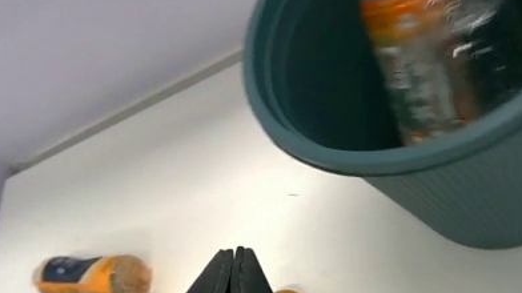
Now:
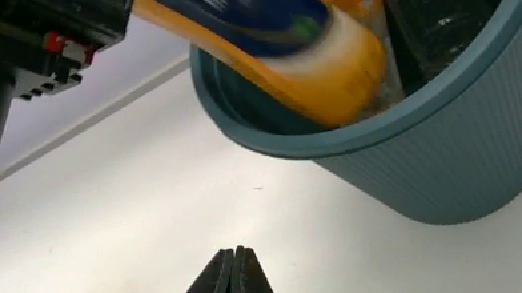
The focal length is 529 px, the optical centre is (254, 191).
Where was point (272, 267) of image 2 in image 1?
[299, 274]
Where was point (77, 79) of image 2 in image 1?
moved
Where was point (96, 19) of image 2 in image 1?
moved
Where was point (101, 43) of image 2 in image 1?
moved
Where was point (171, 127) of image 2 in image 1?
[207, 125]
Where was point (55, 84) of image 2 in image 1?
moved
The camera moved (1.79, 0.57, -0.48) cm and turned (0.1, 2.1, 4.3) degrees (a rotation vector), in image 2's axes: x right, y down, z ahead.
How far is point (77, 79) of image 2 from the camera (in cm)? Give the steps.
Match in image 1: it moved, so can't triangulate
Depth ≈ 22.4 cm
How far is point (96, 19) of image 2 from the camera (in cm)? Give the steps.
Match in image 1: it moved, so can't triangulate
Depth ≈ 19.0 cm
